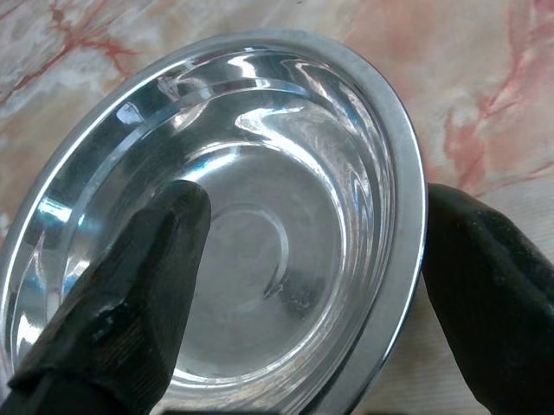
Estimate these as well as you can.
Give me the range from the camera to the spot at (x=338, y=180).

12.3 cm

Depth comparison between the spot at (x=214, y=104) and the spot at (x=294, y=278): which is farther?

the spot at (x=214, y=104)

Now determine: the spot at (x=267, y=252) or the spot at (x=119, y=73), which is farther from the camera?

the spot at (x=119, y=73)

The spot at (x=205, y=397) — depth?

11.3 cm

